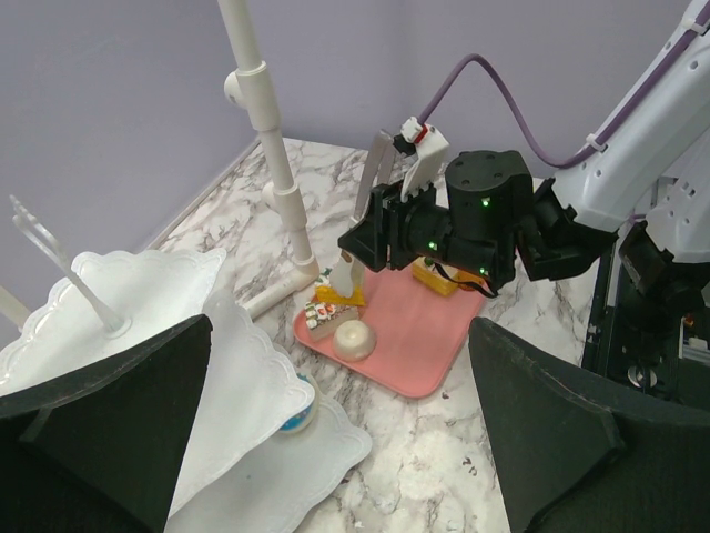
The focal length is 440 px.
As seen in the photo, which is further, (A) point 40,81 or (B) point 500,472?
(A) point 40,81

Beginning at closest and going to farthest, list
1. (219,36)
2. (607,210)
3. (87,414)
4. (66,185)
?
(87,414), (607,210), (66,185), (219,36)

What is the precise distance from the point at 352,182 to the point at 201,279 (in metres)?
0.525

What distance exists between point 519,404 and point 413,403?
17.33 inches

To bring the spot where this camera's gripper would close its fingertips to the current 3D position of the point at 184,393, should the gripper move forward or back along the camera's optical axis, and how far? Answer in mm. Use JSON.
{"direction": "back", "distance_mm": 23}

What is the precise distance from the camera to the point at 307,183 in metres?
0.846

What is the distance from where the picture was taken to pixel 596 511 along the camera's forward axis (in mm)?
72

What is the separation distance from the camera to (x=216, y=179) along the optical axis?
2.945 ft

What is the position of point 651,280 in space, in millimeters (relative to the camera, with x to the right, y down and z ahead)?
(308, 9, 452)

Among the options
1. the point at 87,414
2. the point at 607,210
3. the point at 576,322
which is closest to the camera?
the point at 87,414

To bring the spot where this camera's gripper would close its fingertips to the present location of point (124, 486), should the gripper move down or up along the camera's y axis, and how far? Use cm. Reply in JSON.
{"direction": "down", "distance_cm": 2.8}

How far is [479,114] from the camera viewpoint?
0.774 m

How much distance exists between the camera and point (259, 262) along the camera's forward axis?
72.1 centimetres

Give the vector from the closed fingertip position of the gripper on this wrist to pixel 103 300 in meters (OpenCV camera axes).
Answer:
(-0.197, 0.004, 0.195)

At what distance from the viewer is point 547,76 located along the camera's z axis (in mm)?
677

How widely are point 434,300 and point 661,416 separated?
0.557 meters

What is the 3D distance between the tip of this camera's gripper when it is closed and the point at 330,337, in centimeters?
45.6

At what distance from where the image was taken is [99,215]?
69.8cm

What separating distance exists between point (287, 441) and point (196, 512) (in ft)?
0.394

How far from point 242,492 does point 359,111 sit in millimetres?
711

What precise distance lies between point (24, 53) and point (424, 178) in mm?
539

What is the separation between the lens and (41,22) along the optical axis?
0.561m

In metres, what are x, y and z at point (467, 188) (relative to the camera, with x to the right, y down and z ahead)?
(0.091, -0.070, 0.364)

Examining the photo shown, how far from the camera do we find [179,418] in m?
0.122

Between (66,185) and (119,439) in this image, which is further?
(66,185)

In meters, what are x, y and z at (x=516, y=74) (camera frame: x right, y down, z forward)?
(0.255, -0.318, 0.696)
